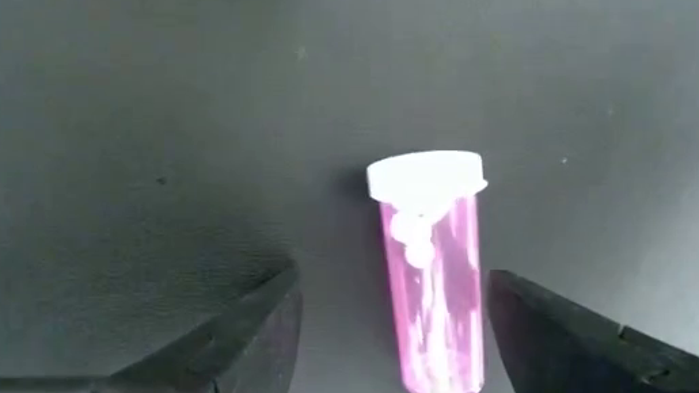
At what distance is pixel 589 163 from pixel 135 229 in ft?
0.503

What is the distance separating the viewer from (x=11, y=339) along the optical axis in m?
0.084

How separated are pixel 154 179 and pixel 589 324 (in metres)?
0.088

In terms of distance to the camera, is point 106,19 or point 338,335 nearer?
point 106,19

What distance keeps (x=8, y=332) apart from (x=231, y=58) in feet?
0.234

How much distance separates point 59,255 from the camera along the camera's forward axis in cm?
8.6

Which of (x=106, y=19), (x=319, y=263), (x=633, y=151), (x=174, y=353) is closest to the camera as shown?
(x=174, y=353)

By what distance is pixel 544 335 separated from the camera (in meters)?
0.078

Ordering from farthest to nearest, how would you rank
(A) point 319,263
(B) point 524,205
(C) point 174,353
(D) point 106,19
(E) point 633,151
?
(E) point 633,151
(B) point 524,205
(A) point 319,263
(D) point 106,19
(C) point 174,353

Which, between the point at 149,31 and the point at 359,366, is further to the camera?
the point at 359,366

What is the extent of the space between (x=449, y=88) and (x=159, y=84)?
3.06 inches

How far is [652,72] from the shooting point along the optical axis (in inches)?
6.86

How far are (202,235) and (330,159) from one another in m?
0.036

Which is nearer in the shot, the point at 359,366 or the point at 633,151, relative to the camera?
the point at 359,366

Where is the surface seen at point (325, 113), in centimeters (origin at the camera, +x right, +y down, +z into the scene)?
(-0.6, -2.1, 11.0)

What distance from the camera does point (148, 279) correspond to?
0.311 feet

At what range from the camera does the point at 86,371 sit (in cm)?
9.1

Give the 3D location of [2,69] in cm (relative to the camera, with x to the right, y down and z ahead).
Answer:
(-6.3, -2.3, 7.9)

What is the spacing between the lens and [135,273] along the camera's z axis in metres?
0.093

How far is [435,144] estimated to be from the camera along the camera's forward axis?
0.418ft

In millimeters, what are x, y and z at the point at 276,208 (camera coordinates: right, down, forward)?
(-18, 3, 107)

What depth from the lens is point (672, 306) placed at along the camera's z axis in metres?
0.206
